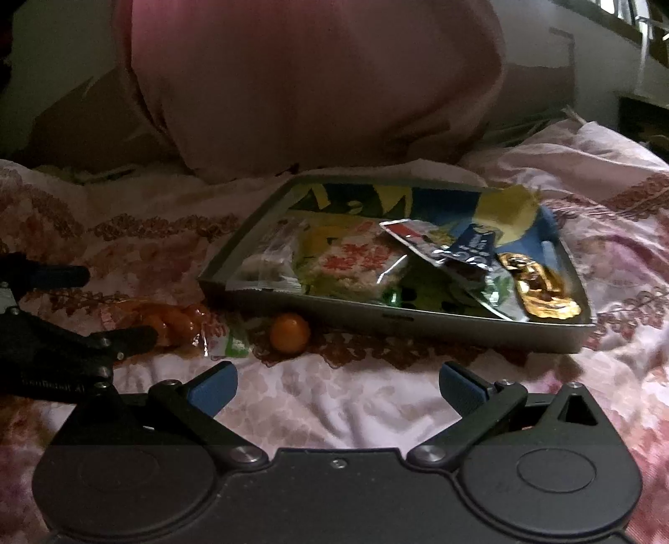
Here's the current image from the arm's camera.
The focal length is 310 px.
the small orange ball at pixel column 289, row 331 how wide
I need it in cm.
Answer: about 3 cm
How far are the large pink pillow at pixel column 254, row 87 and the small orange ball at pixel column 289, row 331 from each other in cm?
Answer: about 59 cm
